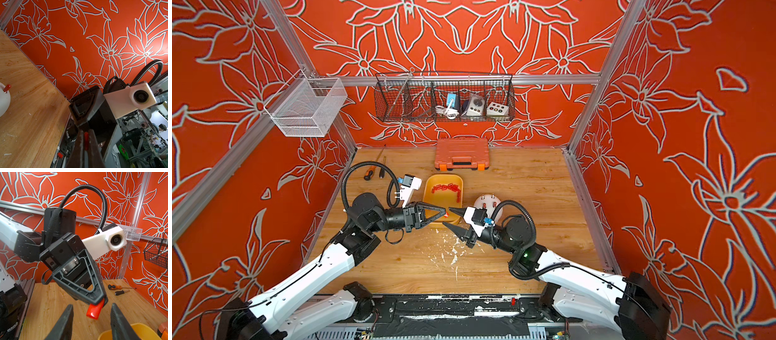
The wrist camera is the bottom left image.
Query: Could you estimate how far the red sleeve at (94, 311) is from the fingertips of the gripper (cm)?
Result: 0.7 cm
